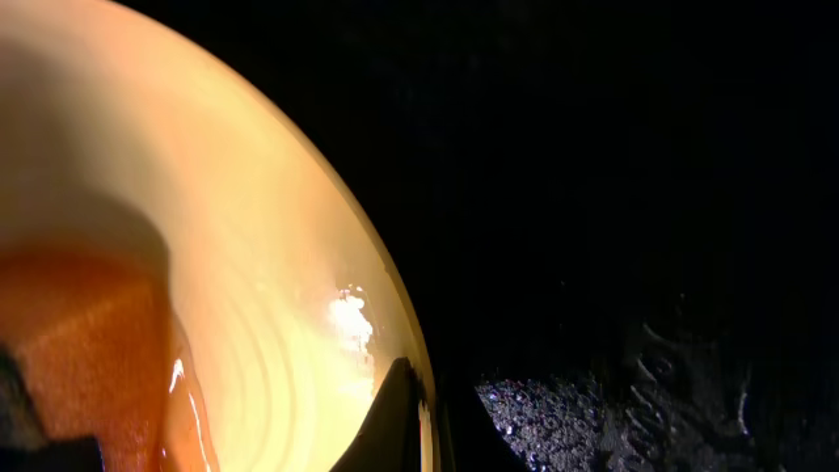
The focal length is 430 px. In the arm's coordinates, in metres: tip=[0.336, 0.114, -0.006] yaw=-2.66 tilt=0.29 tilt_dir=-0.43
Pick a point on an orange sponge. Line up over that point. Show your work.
Orange sponge: pixel (83, 303)
Spot straight below the gripper: (420, 373)
Gap right in the image ~ -0.088 m
Gap up in the image ~ 0.013 m
Image right, in the arm's axes = (cos(yaw), sin(yaw)) = (cos(-2.66), sin(-2.66)) = (-0.886, -0.463)
Image up, in the arm's axes = (-sin(yaw), cos(yaw)) = (0.463, -0.886)
Move = gap right * image right + gap up * image up = -0.088 * (-0.886, -0.463) + 0.013 * (0.463, -0.886) = (0.084, 0.029) m
Target = tip + move = (0.336, 0.114) + (0.084, 0.029) = (0.420, 0.143) m
Distance to move = sqrt(0.084**2 + 0.029**2) = 0.089 m
Lined up already (within 0.02 m)? 0.089 >= 0.02, so no
